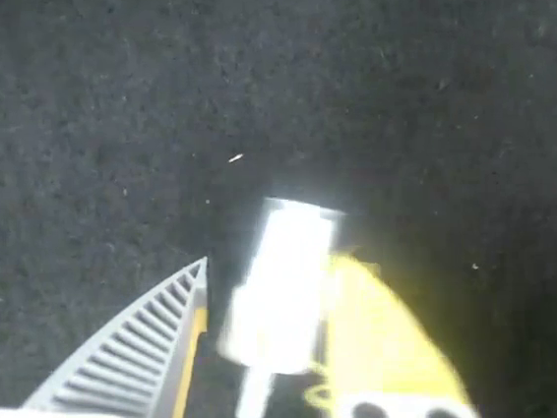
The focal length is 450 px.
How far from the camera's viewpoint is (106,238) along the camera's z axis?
0.419ft

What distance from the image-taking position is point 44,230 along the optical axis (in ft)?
0.42

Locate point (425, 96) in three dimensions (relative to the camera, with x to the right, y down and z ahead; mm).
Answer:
(40, -31, 125)

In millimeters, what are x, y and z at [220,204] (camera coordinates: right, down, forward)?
(-16, -1, 127)

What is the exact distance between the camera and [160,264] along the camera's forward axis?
12.8 centimetres

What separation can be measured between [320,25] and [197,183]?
0.06m

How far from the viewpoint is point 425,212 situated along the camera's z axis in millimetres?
127

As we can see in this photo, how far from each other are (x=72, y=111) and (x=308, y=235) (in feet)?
0.25

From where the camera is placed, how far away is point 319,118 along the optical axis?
0.13m

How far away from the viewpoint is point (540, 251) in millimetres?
128

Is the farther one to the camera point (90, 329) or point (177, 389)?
point (90, 329)

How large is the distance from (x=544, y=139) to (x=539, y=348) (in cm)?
5.9

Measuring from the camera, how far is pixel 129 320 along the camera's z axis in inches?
3.92

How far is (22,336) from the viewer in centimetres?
12.9

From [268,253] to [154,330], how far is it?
0.03m

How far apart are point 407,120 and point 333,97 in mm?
22

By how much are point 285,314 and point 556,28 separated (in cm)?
10.7

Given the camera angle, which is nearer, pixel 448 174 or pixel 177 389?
pixel 177 389

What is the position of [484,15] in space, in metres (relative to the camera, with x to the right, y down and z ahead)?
(0.056, -0.053, 0.125)

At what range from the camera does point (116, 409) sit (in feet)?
0.26
